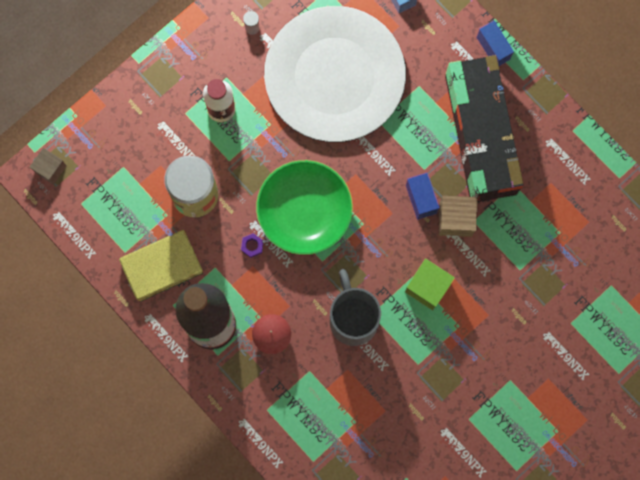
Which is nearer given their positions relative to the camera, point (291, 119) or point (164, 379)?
point (291, 119)

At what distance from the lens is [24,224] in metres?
2.98

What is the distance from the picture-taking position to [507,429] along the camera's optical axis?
2.03 m

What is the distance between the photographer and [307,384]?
204.4 centimetres

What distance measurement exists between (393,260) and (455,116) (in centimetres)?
24.8

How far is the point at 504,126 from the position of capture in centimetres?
204.7

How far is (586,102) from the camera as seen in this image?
3.03m

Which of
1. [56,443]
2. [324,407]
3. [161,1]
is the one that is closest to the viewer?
[324,407]

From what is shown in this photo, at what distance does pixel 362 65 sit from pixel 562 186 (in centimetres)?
37.3

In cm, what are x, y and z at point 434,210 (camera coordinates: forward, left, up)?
(205.8, -17.8, 4.6)

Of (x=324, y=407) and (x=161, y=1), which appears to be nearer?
(x=324, y=407)

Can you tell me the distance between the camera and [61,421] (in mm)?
2896

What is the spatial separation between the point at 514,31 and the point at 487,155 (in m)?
1.10

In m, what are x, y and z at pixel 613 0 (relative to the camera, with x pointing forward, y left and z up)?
(3.078, -0.681, 0.555)

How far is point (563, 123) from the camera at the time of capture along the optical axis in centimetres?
212.2

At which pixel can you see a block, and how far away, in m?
[422,196], 2.051 m

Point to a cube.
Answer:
(429, 284)

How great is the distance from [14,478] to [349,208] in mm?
1217

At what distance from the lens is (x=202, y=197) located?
198.7cm
